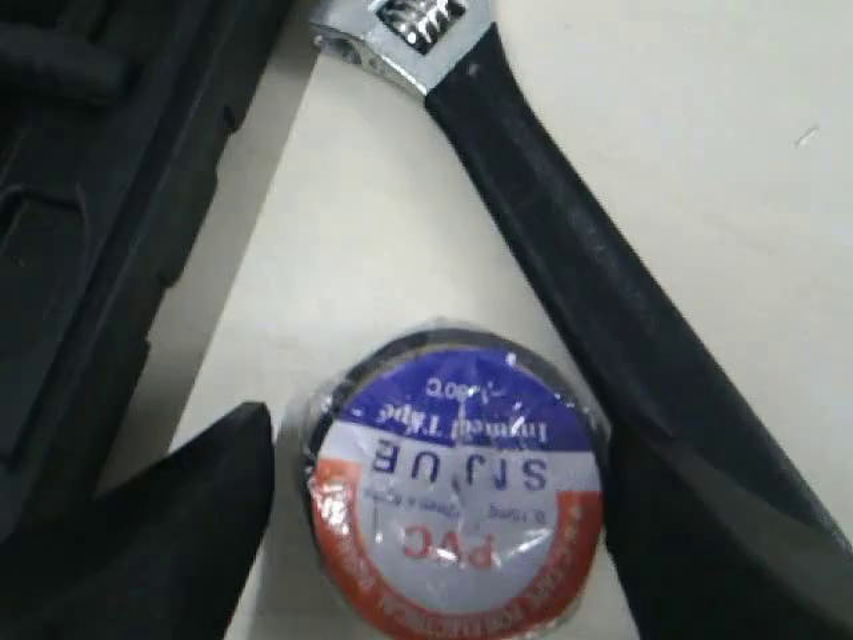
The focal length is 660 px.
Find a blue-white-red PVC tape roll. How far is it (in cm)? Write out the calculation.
Position in the image: (453, 487)
Edges: (301, 483), (603, 483)
Size in pixels = 603 − 301 = 302 px
Actual size ≈ 4.9 cm
Depth = focal length × actual size ÷ size in pixels = 660 × 4.9 ÷ 302 = 10.7 cm
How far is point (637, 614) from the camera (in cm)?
10.5
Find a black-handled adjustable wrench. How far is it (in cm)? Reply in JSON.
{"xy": [573, 255], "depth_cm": 13.3}
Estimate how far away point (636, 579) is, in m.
0.106
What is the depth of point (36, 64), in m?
0.128
